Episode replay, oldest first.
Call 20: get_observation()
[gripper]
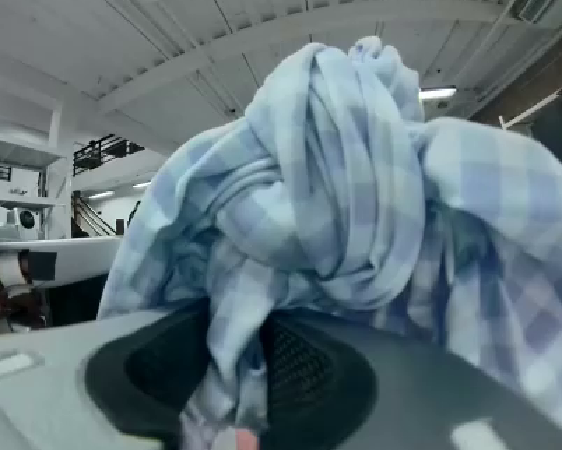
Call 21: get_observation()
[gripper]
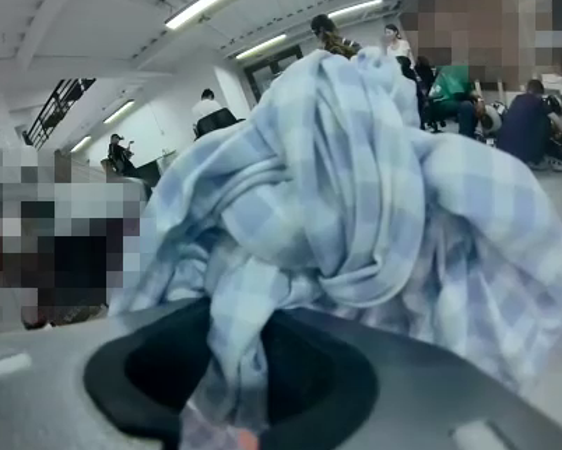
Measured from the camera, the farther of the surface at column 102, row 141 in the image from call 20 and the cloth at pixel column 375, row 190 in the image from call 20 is the surface at column 102, row 141 in the image from call 20.
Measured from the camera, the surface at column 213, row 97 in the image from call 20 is 2.56 m away.
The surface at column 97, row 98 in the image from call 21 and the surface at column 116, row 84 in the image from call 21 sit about 0.62 m from each other.
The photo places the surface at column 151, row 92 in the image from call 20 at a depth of 2.08 m.
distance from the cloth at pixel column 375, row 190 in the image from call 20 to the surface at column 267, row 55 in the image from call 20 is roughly 2.70 m
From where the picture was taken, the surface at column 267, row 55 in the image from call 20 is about 1.97 m away.
